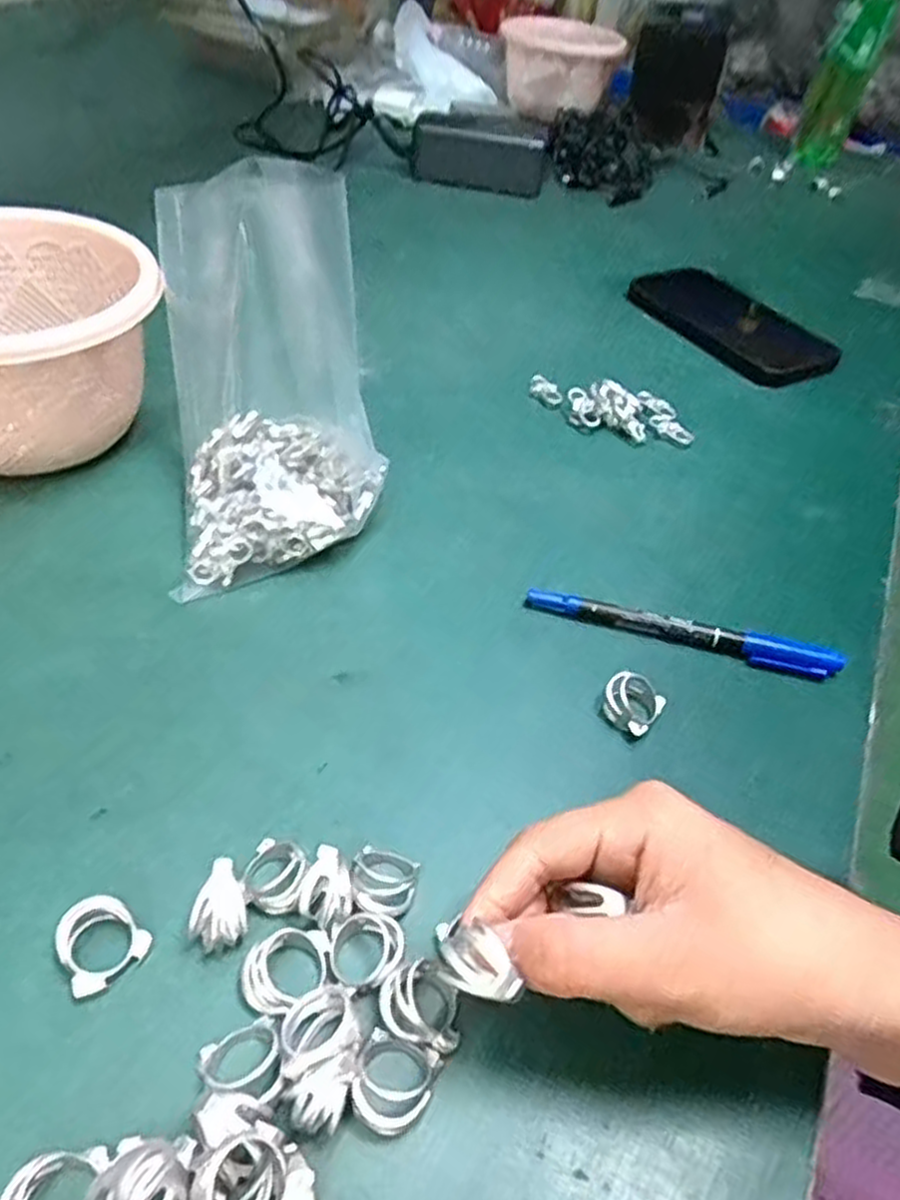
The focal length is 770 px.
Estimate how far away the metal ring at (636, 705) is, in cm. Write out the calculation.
Edge pixels: (605, 684), (655, 722)
Physical size across the line of sight ≈ 2.6 cm
Size in pixels = √((655 − 605)² + (722 − 684)²) = 63 px
Depth = focal length × physical size / size in pixels = 770 × 2.6 / 63 = 31.8 cm
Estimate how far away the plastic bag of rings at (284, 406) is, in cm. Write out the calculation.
Edge pixels: (260, 155), (281, 571)
Physical size across the line of sight ≈ 19.0 cm
Size in pixels = √((281 − 260)² + (571 − 155)²) = 417 px
Depth = focal length × physical size / size in pixels = 770 × 19.0 / 417 = 35.1 cm
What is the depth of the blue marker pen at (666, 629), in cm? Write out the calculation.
Edge pixels: (524, 599), (843, 670)
Physical size across the line of sight ≈ 15.0 cm
Size in pixels = √((843 − 524)² + (670 − 599)²) = 327 px
Depth = focal length × physical size / size in pixels = 770 × 15.0 / 327 = 35.3 cm
